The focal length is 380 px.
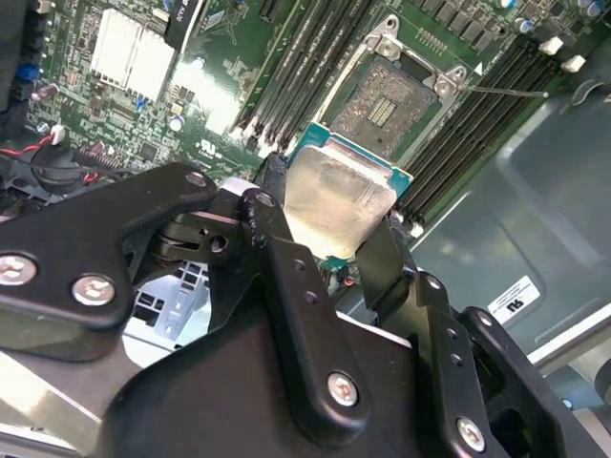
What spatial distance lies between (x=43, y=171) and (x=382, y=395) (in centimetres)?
30.3

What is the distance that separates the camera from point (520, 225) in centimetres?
23.1

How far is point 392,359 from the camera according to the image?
0.277ft

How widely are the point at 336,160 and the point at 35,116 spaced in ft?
0.81

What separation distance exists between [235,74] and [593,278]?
232 mm

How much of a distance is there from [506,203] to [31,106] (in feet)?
1.09

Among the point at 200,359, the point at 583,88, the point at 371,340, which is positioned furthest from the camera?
the point at 583,88

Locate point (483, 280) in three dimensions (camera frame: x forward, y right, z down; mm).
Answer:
(239, 114, 33)

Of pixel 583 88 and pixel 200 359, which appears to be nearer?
pixel 200 359

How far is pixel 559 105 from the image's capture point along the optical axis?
24.9cm

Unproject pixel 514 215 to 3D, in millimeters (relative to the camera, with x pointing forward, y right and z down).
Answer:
(240, 134, -8)

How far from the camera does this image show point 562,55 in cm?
22.4

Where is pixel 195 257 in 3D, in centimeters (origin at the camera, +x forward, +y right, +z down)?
(10.4, -3.0, 0.8)

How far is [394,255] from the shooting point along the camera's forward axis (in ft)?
0.43

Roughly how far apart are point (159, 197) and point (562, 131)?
0.25m

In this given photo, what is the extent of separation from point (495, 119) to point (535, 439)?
0.23 meters

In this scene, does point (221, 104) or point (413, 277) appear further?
point (221, 104)

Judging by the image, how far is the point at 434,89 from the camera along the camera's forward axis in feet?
0.81

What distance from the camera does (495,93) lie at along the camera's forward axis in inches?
9.87

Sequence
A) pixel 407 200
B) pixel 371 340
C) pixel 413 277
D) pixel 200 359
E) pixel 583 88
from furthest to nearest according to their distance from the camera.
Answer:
pixel 407 200 → pixel 583 88 → pixel 413 277 → pixel 371 340 → pixel 200 359

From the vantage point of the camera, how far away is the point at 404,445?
0.217 ft

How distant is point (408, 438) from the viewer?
6.8 centimetres
